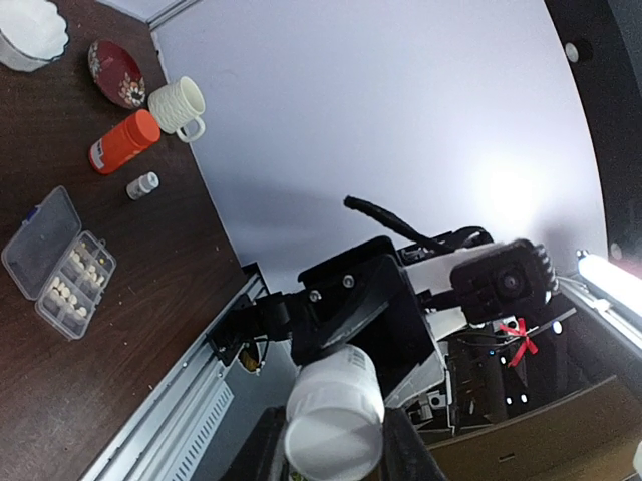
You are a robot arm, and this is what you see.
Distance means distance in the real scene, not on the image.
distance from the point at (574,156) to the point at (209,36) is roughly 96.4cm
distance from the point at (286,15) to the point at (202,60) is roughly 23.5cm
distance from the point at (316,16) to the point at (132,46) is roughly 42.1cm
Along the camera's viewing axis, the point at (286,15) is 66.3cm out.
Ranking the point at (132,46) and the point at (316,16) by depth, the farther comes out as the point at (316,16).
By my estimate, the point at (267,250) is 82.2cm from the camera.
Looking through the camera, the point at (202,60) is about 70.7cm away.
